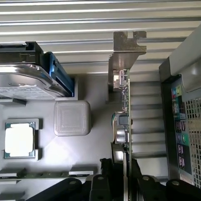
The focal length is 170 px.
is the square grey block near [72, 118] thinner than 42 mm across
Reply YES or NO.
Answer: YES
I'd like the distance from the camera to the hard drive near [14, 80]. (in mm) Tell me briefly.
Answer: It's 152 mm away.
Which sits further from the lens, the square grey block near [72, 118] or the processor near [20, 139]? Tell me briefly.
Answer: It's the processor.
